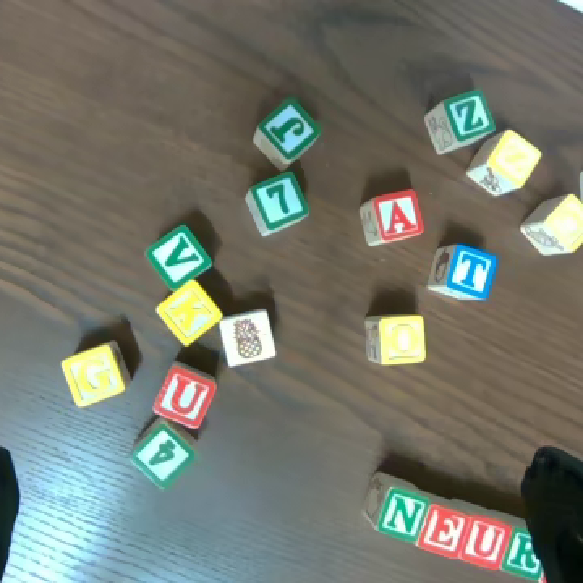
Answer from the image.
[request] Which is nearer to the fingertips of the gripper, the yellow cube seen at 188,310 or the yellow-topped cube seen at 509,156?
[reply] yellow cube
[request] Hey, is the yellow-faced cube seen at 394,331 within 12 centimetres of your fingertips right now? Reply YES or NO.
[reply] NO.
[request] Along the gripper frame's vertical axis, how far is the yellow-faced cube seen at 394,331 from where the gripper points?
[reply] Down: 9.9 centimetres.
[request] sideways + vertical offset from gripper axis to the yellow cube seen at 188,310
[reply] Left: 4.7 centimetres, down: 7.8 centimetres.
